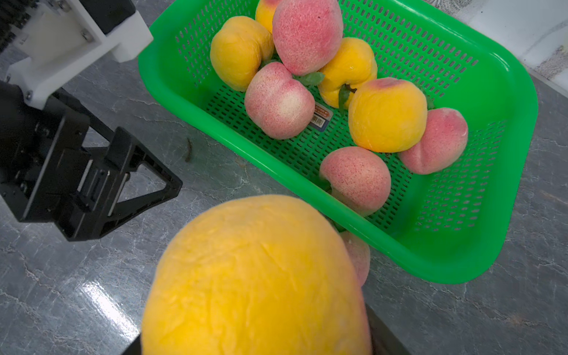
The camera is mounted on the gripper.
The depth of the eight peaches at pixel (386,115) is 252 millimetres.
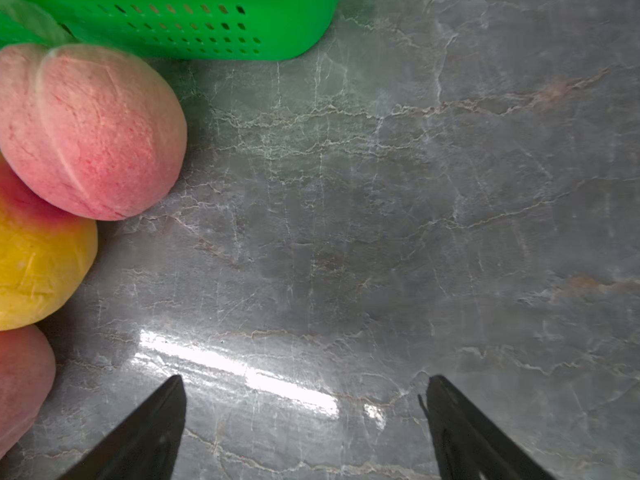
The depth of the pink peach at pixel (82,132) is 100 millimetres.
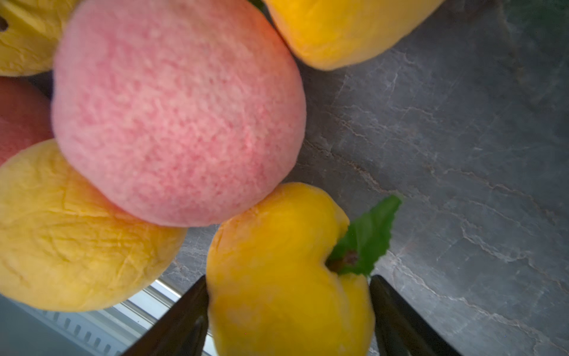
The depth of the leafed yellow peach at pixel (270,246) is 77 millimetres.
